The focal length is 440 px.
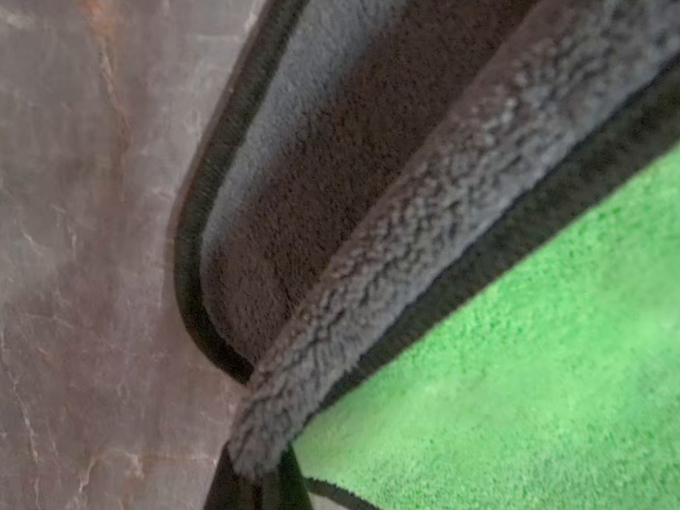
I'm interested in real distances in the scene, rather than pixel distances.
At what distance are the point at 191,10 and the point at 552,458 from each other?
142 millimetres

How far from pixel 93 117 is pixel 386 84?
0.086 meters

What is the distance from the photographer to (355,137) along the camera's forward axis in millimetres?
113

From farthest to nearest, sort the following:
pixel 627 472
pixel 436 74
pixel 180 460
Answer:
1. pixel 180 460
2. pixel 627 472
3. pixel 436 74

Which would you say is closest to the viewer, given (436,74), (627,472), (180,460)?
(436,74)

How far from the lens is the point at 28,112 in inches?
4.80

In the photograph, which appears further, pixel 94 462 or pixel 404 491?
pixel 94 462

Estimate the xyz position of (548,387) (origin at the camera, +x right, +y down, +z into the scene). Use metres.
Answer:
(0.048, 0.029, 0.121)

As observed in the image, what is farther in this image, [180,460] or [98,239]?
[180,460]

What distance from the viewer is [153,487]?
6.95 inches

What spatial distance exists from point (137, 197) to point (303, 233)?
53 millimetres

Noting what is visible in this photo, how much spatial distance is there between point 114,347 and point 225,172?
3.13 inches

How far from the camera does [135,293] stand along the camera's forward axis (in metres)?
0.142

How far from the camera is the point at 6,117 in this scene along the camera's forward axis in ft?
0.405

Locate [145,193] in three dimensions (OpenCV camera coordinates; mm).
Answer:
(-61, -18, 128)

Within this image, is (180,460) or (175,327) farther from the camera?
(180,460)

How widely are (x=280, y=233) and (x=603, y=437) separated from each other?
9.1cm

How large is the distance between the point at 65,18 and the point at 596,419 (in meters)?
0.170

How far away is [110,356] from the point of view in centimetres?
15.4

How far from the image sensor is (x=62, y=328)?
0.504 feet

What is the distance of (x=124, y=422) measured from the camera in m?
0.166

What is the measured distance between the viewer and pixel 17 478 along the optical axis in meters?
0.192

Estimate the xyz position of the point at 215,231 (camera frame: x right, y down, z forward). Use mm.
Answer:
(-38, -7, 128)
